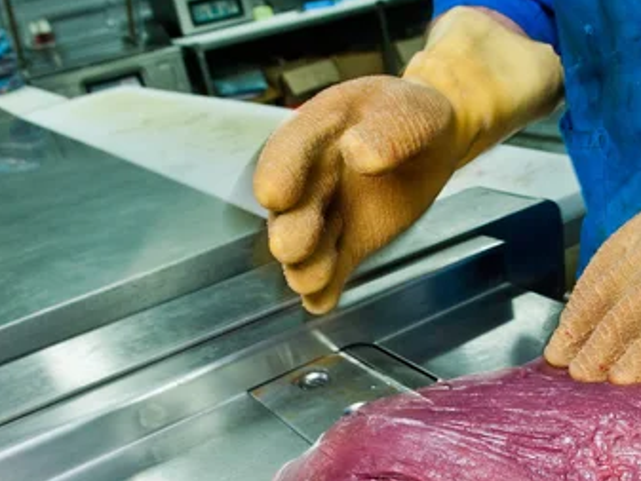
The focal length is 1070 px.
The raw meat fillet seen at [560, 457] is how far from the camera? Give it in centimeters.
Approximately 62.2 cm
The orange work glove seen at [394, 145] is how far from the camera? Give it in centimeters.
Approximately 70.0 cm
